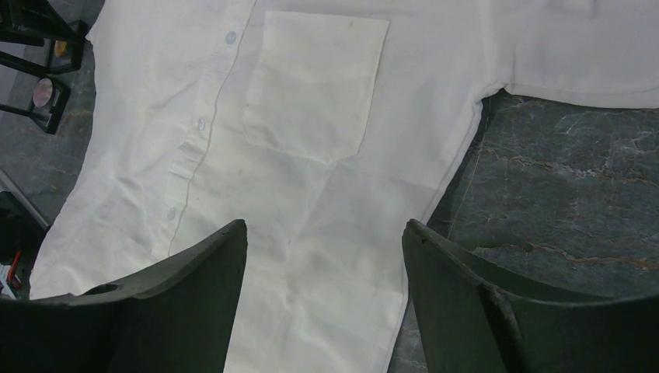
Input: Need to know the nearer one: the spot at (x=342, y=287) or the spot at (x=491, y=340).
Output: the spot at (x=491, y=340)
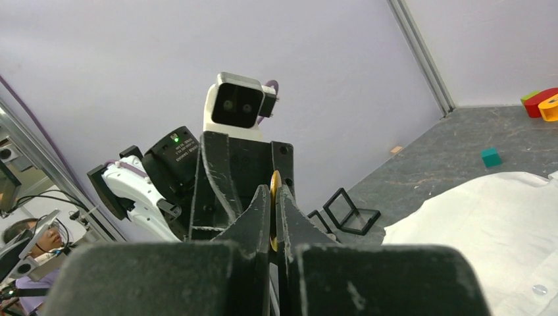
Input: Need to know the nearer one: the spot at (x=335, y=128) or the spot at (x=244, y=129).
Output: the spot at (x=244, y=129)
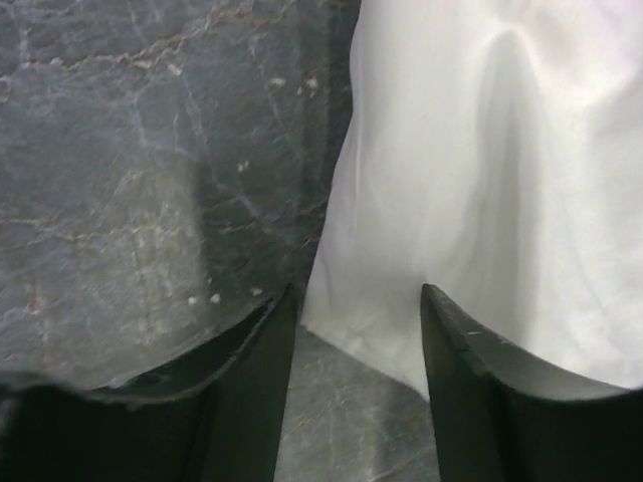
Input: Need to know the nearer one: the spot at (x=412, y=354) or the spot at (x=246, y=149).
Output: the spot at (x=246, y=149)
